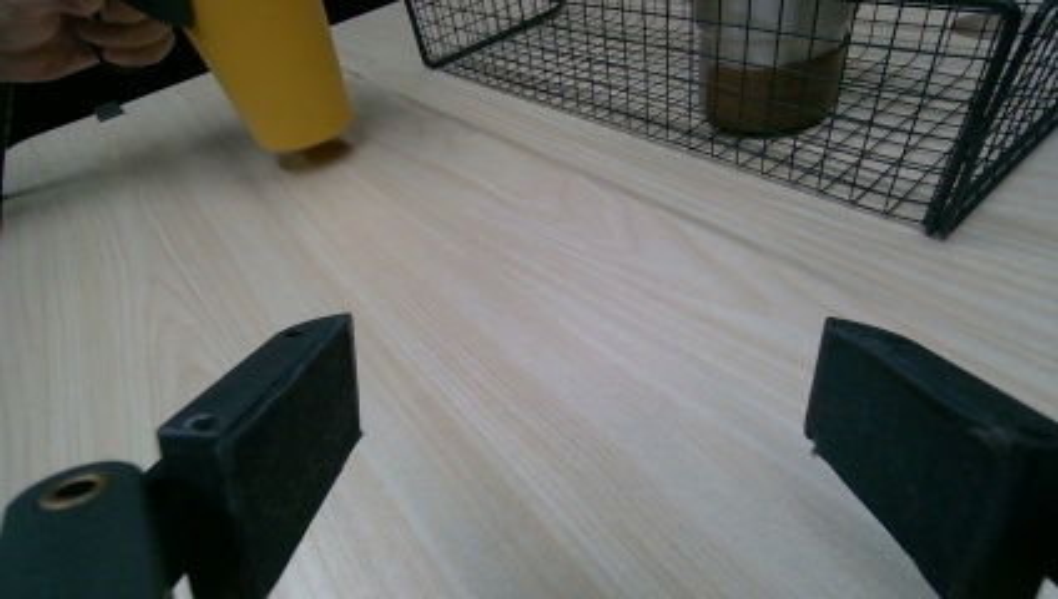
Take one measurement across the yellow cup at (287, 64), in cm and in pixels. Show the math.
True size ~ 6.2 cm
Endpoints: (221, 83), (336, 51)
Apparent size = sqrt((336 - 221)**2 + (83 - 51)**2) = 119 px
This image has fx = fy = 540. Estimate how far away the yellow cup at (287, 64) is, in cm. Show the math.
Depth = focal length * true size / apparent size = 540 * 6.2 / 119 = 28.1 cm
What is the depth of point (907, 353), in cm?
7.9
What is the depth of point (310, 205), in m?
0.299
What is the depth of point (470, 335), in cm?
20.2
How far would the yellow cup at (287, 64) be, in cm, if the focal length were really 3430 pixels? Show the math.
Depth = focal length * true size / apparent size = 3430 * 6.2 / 119 = 178.7 cm
